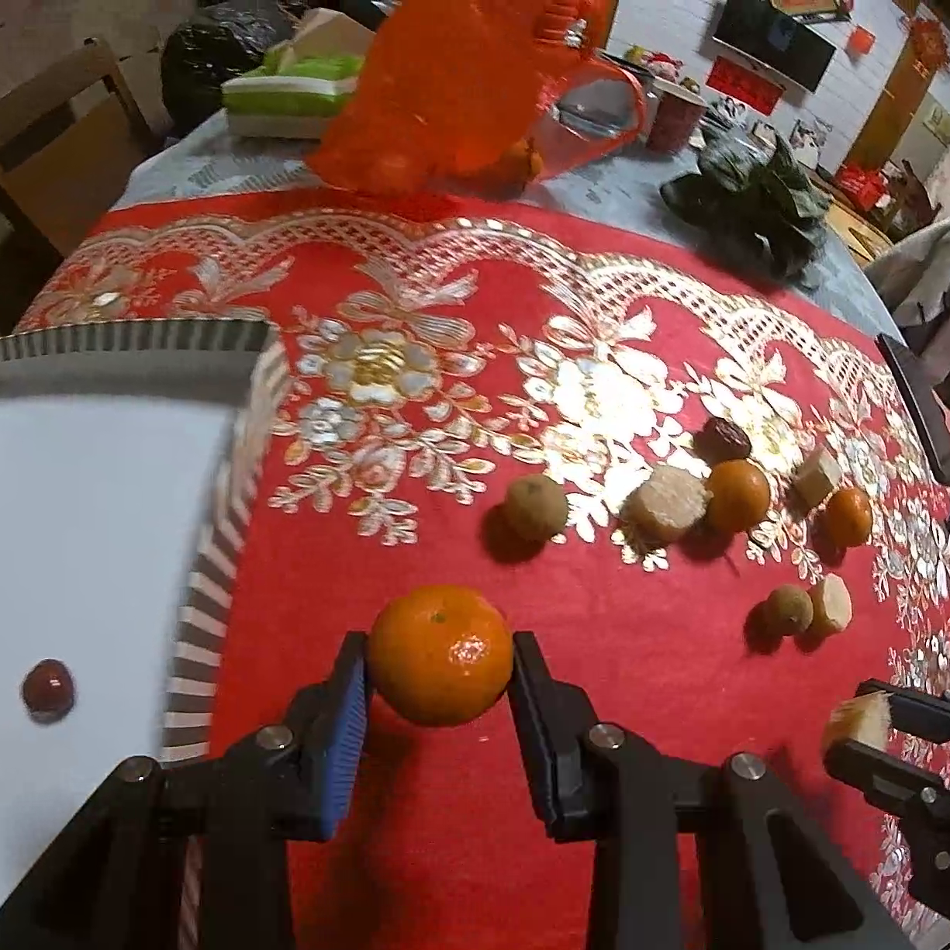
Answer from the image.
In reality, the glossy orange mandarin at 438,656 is 0.033 metres wide.
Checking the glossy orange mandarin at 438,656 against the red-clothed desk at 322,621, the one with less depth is the glossy orange mandarin.
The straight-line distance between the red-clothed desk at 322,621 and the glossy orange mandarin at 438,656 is 0.083 metres.
